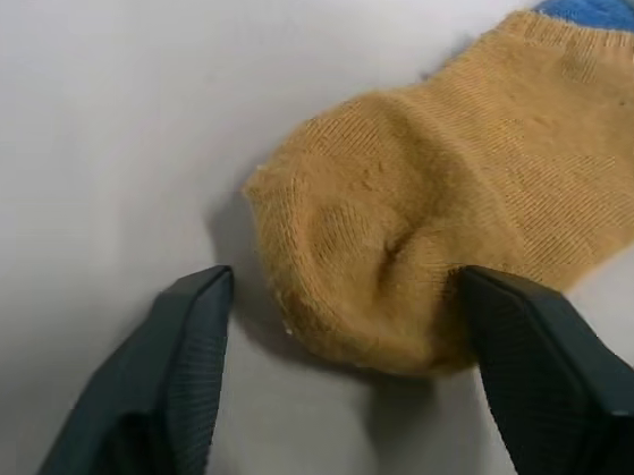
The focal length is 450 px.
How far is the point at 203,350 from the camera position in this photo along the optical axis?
0.077 metres

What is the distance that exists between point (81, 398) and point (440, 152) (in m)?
0.092

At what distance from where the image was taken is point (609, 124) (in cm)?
13.4

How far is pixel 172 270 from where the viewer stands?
10.1 centimetres

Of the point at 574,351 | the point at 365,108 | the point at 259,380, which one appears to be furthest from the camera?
the point at 365,108

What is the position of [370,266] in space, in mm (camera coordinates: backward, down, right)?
(-95, 6, 11)

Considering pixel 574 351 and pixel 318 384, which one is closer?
pixel 574 351

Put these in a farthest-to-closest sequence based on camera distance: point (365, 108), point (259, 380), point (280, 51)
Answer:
point (280, 51)
point (365, 108)
point (259, 380)

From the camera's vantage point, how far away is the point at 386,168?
10.6 centimetres

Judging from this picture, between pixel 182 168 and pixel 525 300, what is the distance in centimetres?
8.8

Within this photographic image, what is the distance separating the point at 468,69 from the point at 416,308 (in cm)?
8.8

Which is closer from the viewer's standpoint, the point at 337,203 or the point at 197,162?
the point at 337,203

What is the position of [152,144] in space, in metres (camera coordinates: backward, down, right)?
(-0.122, -0.026, -0.045)

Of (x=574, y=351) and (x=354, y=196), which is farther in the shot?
(x=354, y=196)

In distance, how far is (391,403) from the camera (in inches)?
3.60

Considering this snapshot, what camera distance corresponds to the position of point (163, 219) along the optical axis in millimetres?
109

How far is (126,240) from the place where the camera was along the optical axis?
0.105 metres

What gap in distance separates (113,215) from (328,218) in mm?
54

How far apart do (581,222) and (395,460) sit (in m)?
0.075

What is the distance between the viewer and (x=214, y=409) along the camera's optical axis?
8.4cm

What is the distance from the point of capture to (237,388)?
8.9cm

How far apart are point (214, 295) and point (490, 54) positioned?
12.1 cm

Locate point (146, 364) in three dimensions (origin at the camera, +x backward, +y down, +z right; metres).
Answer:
(-0.063, 0.019, -0.025)
